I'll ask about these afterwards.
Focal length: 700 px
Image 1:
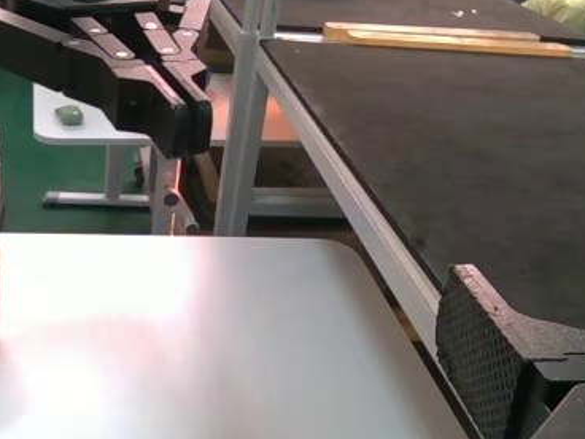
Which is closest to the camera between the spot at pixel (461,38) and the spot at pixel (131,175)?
spot at pixel (461,38)
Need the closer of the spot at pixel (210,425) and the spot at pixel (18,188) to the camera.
spot at pixel (210,425)
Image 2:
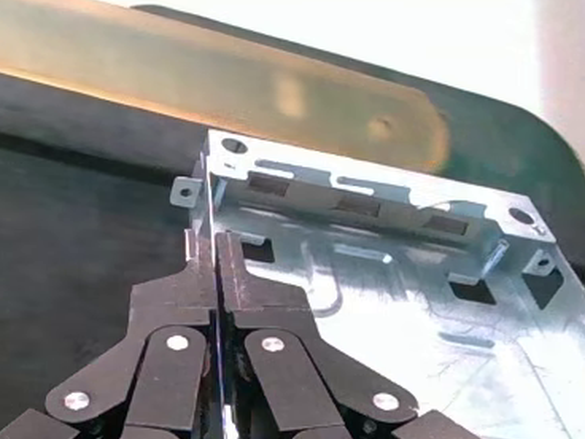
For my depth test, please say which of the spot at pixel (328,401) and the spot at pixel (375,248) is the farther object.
spot at pixel (375,248)
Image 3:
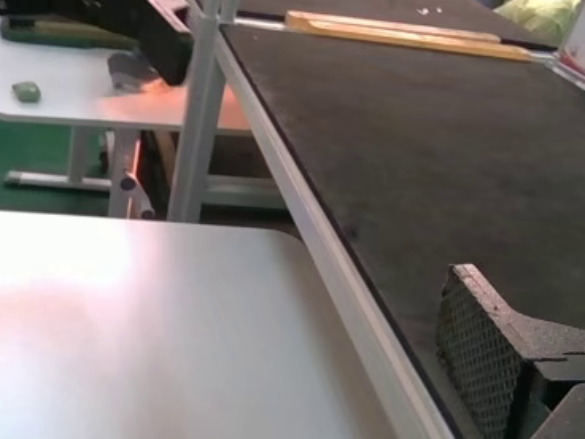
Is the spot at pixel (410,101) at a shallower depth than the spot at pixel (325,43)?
yes
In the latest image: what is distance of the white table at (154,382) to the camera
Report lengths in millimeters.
701
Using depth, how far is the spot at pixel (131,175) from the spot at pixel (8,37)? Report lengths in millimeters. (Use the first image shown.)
2197
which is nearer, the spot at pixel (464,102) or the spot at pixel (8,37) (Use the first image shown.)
spot at pixel (8,37)
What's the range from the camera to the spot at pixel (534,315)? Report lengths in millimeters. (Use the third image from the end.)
540
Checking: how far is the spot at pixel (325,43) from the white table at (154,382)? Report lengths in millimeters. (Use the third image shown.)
587
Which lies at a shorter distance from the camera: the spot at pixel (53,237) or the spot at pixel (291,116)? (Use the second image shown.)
spot at pixel (53,237)
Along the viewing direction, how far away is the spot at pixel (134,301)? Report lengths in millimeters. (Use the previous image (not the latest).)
129
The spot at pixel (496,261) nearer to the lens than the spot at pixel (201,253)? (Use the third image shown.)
yes
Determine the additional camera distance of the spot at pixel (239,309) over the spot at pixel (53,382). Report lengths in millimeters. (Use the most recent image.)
185
